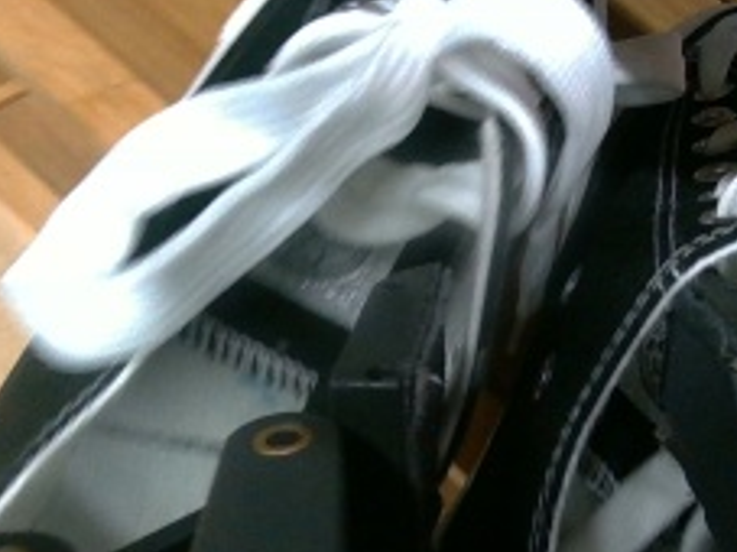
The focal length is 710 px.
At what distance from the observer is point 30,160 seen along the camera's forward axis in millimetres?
392

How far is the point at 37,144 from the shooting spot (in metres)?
0.397

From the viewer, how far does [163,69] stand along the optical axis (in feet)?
0.671

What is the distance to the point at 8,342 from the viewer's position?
35.7 centimetres

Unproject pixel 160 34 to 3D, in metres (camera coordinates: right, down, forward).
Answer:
(-0.057, -0.068, 0.211)

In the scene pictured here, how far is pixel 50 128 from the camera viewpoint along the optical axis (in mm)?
403

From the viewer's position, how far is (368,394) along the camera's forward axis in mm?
75

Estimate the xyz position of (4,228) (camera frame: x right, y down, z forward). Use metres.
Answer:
(-0.177, -0.023, 0.382)

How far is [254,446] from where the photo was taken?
7.4 cm

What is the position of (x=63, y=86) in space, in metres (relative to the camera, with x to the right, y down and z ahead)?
(-0.076, -0.048, 0.194)

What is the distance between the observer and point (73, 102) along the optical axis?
19.3 cm

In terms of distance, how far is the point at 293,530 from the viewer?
6.2cm
